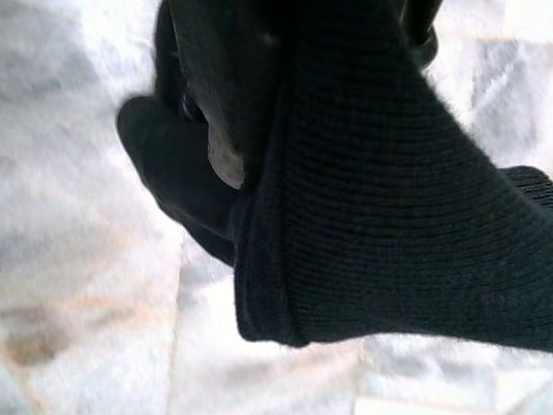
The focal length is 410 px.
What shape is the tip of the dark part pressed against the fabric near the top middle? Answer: It narrows to a rounded end.
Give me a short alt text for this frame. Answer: Dark ribbed fabric over marbled tiles
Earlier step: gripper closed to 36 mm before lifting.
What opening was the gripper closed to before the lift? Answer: 36 mm
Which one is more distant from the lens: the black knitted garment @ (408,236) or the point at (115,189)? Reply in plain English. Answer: Looking at the black knitted garment @ (408,236) and the point at (115,189), the one further back is the point at (115,189).
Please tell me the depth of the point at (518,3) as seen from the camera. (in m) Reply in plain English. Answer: The point at (518,3) is at a depth of 0.691 m.
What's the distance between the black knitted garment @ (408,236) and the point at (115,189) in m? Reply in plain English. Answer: The segment joining the black knitted garment @ (408,236) and the point at (115,189) has a length of 0.611 m.
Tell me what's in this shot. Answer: A dark ribbed knit item is held up close to the camera by a dark gripper, above a pale marbled tile floor.
